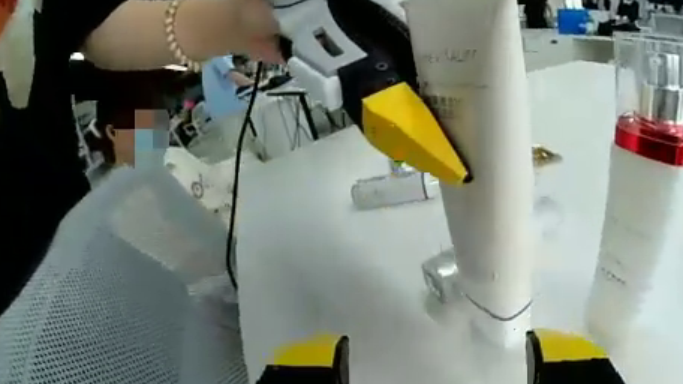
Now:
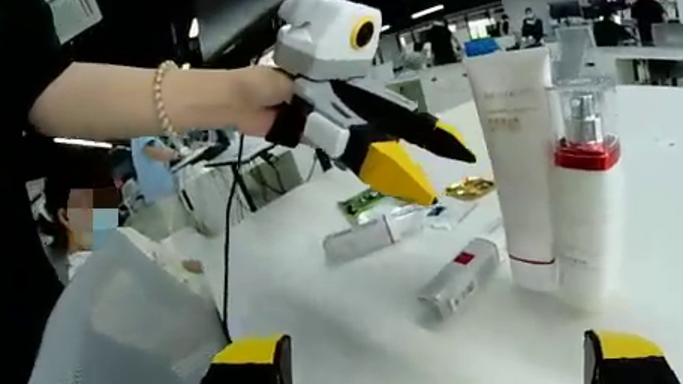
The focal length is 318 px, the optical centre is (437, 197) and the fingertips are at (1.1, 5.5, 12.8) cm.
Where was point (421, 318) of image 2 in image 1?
[424, 293]
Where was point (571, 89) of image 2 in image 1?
[655, 41]
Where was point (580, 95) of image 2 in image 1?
[664, 51]
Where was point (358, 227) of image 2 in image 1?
[394, 176]
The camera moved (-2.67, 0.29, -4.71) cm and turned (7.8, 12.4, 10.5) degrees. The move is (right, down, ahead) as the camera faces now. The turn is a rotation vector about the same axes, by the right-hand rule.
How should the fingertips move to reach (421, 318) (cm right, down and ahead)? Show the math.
Match in image 1: (424, 293)
Lens distortion: small
With the camera's turn undone = (424, 293) rotated by (-7.8, -12.4, -10.5) degrees = (375, 353)
Parallax in x = 375 − 421 = -46 px
Pixels from centre = 375 − 437 = -62 px
Depth = (focal length × move right − pixels from centre × move ahead) ÷ parallax = (318 × (-2.67) − (-62) × (-4.71)) ÷ (-46) = (-849.06 − 292.02) ÷ (-46) = -1141.08 ÷ (-46) = 24.8 cm
Right of the camera ≈ -1.3 cm
Down from the camera ≈ 10.0 cm
Offset = (right, down, depth) − fingertips = (-1.3, 10.0, 24.8) − (1.1, 5.5, 12.8) = (-2.4, 4.5, 12.0) cm
Between the fingers? no
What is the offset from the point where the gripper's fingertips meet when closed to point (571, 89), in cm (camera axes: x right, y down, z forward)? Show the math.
Match in image 1: (655, 41)
Lens distortion: too large to triangulate
Depth ≈ 15.8 cm
Right of the camera ≈ 7.5 cm
Down from the camera ≈ -6.0 cm
Offset = (right, down, depth) − fingertips = (7.5, -6.0, 15.8) − (1.1, 5.5, 12.8) = (6.4, -11.5, 3.0) cm
Between the fingers? no
